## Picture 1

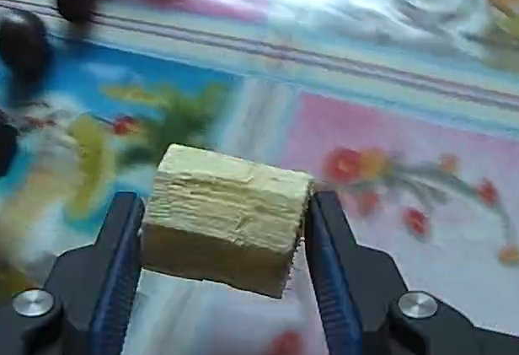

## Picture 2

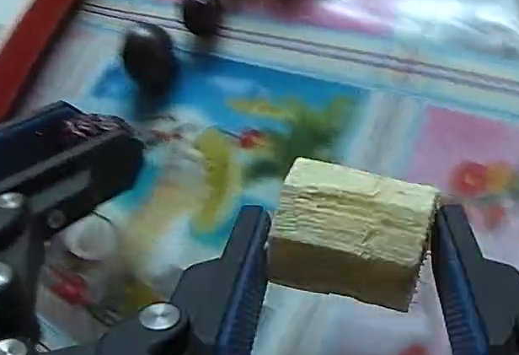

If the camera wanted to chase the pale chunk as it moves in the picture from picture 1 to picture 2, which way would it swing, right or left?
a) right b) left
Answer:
a
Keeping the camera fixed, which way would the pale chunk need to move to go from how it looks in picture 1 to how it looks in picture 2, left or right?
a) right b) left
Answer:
a
